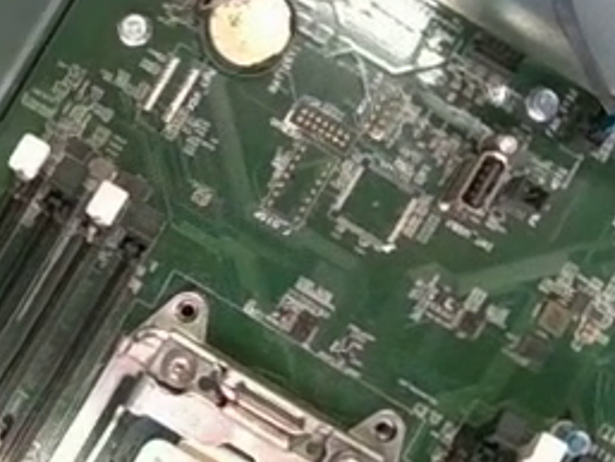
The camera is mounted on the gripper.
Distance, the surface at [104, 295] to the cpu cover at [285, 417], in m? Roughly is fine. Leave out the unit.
0.05

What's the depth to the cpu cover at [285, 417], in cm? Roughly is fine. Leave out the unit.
23

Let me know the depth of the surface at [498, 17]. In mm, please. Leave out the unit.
257

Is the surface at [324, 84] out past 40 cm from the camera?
no

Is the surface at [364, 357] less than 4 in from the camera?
no

